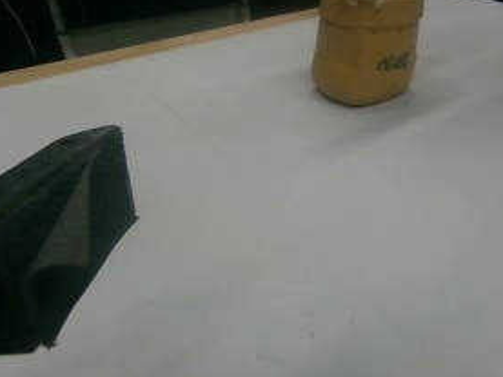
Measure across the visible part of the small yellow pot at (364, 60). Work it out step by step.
Real size ~ 7.1 cm
Edges: (358, 104), (372, 3)
Size in pixels = sqrt((372 - 358)**2 + (104 - 3)**2) = 102 px
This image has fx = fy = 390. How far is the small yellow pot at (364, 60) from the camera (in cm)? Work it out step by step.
Distance = focal length * real size / size in pixels = 390 * 7.1 / 102 = 27.1 cm
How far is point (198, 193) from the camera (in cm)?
21.6
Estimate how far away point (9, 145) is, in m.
0.254
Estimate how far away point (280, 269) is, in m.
0.174
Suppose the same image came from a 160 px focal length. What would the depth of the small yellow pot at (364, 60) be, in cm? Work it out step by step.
Distance = focal length * real size / size in pixels = 160 * 7.1 / 102 = 11.1 cm
